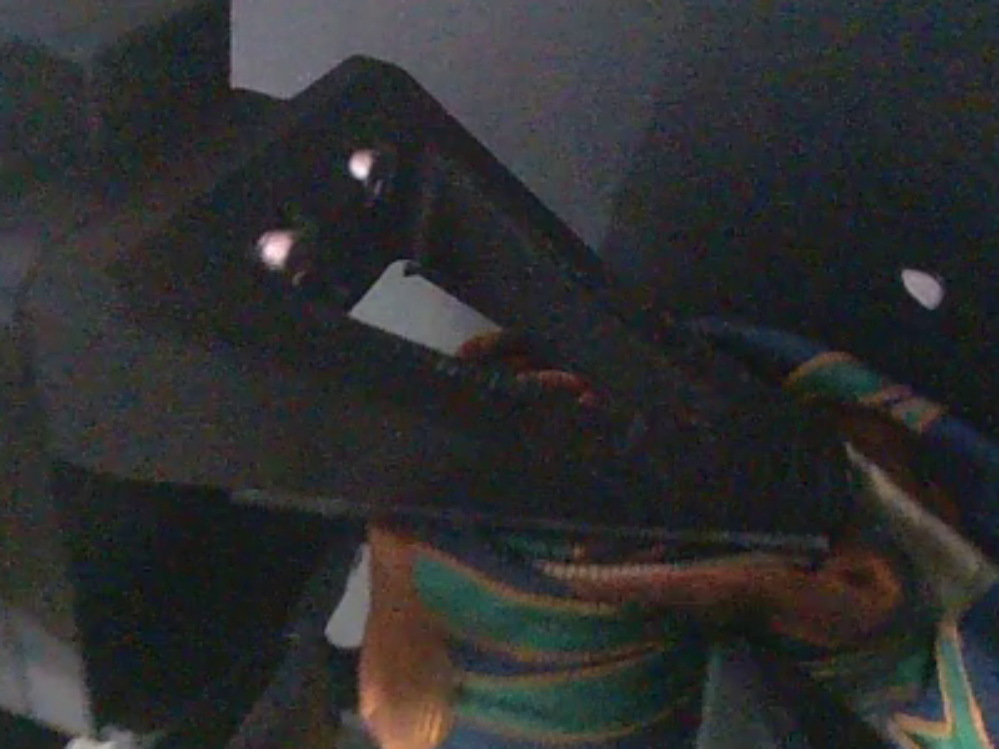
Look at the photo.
For the TCP to aim directly at the small roll at (x=553, y=692), the required in-plane correction is 0.003 meters to the right and 0.003 meters down.
